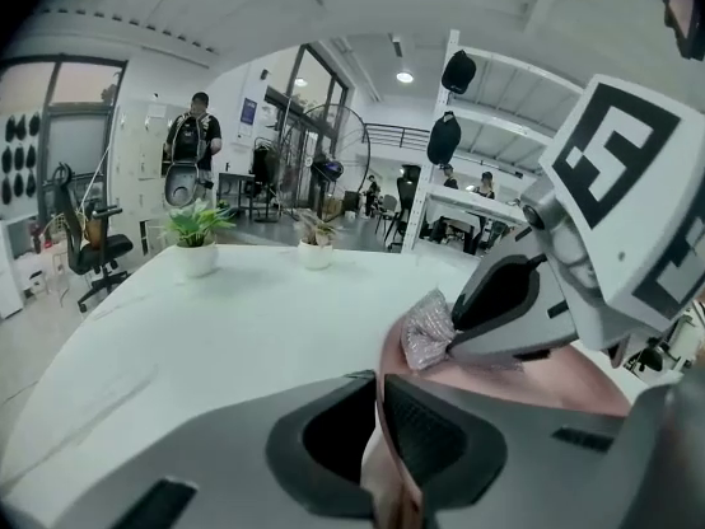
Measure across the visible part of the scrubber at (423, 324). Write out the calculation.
Physical size ≈ 5.7 cm
Opposite edges: (418, 301), (434, 363)
Size in the image = √((434 − 418)² + (363 − 301)²) = 64 px
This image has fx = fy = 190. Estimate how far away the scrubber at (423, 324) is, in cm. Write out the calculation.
Depth = focal length × physical size / size in the image = 190 × 5.7 / 64 = 16.9 cm
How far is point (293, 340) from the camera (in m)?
0.16
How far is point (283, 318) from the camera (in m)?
0.18
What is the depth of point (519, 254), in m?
0.12
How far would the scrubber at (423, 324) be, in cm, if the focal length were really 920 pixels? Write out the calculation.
Depth = focal length × physical size / size in the image = 920 × 5.7 / 64 = 81.9 cm
